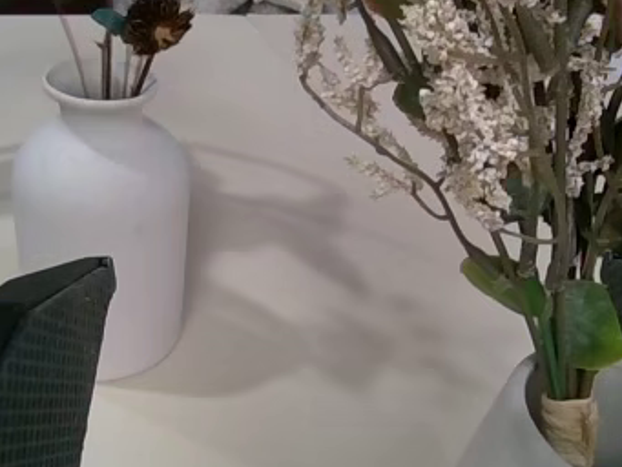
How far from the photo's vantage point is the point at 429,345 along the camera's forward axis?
1.261ft

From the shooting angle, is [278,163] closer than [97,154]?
No

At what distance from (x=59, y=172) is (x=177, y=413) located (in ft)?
0.403

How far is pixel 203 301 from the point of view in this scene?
1.301 ft

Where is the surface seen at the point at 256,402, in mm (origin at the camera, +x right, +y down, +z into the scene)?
(-26, 80, 343)

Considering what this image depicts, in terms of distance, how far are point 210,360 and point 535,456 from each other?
0.213m

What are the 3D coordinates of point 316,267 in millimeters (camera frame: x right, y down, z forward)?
(3, 20, 432)

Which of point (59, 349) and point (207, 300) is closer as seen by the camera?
point (59, 349)

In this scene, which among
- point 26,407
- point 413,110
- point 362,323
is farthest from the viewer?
point 362,323

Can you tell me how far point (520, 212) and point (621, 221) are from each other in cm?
2.4

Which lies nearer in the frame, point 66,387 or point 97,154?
point 66,387

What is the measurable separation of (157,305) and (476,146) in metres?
0.223

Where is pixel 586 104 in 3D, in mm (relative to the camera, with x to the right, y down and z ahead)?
(57, -27, 148)

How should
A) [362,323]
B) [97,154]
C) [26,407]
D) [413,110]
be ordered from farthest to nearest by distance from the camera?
[362,323] > [97,154] > [413,110] > [26,407]

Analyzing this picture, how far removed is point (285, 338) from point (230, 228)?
10.1 centimetres

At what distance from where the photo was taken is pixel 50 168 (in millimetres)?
285

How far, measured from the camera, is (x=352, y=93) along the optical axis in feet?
0.593

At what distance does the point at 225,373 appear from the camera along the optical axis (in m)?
0.355

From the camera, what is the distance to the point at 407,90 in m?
0.168

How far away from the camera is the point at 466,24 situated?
0.467 feet

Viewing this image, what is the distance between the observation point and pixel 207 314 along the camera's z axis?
389 mm

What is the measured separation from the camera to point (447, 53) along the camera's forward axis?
0.144 m
